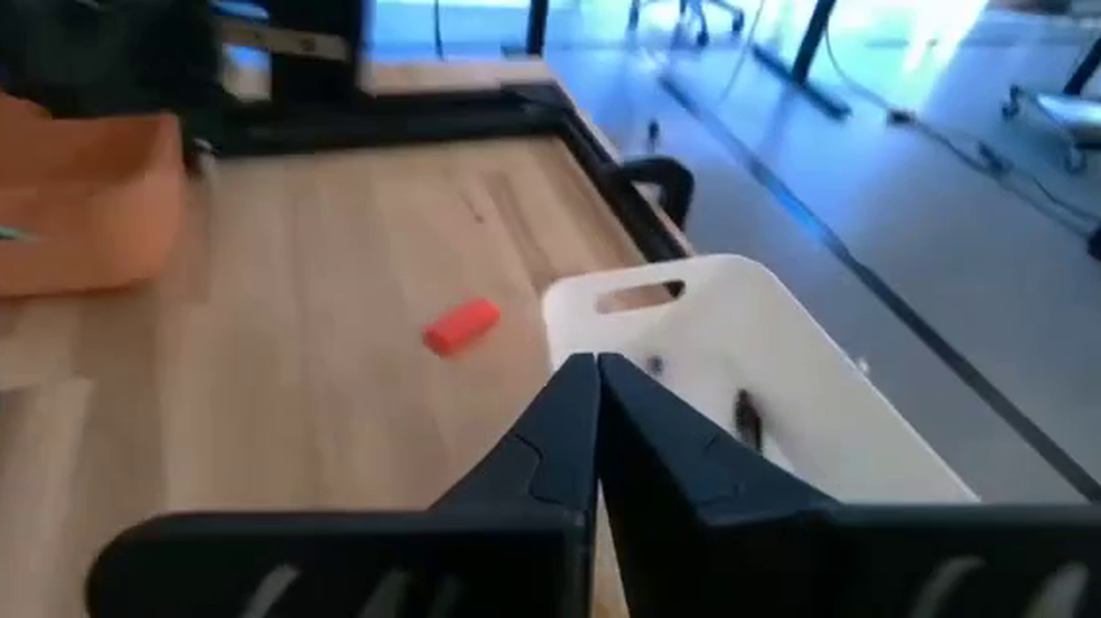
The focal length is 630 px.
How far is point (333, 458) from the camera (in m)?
0.322
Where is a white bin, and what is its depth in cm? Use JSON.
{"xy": [734, 338], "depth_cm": 37.8}
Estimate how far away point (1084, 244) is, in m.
2.229
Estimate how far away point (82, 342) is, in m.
0.357
